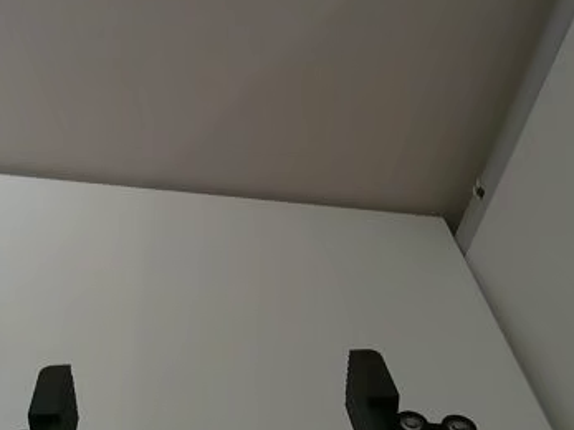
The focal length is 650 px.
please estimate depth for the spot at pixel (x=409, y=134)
539 millimetres
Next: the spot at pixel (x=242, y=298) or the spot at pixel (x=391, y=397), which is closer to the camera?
the spot at pixel (x=391, y=397)
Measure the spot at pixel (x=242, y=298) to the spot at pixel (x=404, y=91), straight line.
203 millimetres
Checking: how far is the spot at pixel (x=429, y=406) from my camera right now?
411 millimetres
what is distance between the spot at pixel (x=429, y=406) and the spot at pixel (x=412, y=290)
106 millimetres
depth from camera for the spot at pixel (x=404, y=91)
516 millimetres
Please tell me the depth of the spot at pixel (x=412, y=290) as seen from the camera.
498 millimetres
